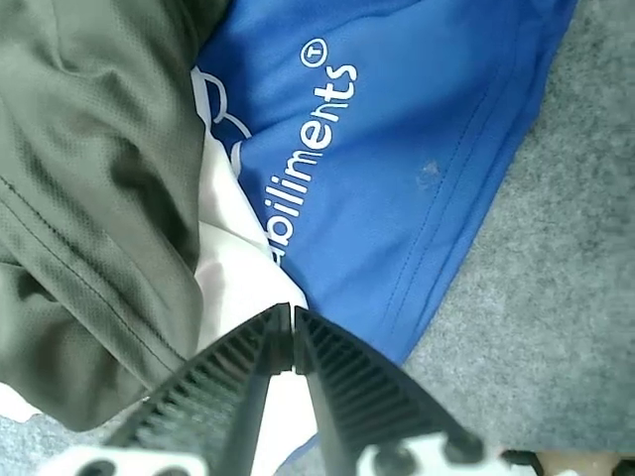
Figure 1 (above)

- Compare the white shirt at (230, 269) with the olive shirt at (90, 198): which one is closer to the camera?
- The olive shirt.
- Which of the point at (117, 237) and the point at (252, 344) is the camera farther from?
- The point at (117, 237).
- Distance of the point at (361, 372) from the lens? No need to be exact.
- 4 in.
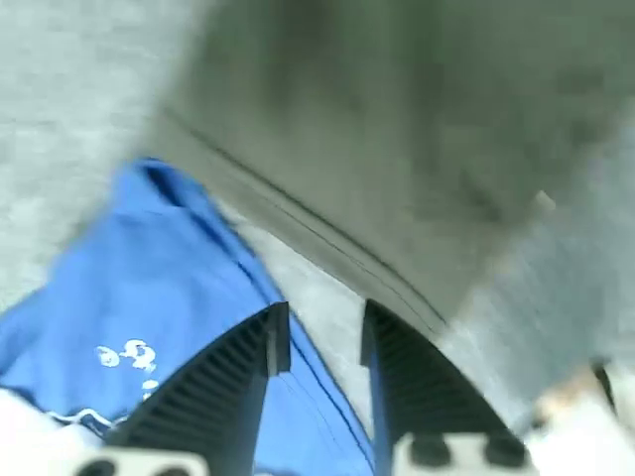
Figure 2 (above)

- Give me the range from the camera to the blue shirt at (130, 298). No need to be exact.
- 9 in.
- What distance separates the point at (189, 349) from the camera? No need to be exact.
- 9 in.
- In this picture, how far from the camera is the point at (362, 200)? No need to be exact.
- 8 in.
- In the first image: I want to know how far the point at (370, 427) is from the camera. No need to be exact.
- 3 in.
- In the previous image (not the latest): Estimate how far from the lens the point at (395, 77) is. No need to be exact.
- 7 in.
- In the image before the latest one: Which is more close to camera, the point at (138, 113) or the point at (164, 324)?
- The point at (138, 113).
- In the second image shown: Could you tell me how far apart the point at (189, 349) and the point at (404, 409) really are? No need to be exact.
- 6 in.
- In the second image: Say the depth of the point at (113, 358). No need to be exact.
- 9 in.
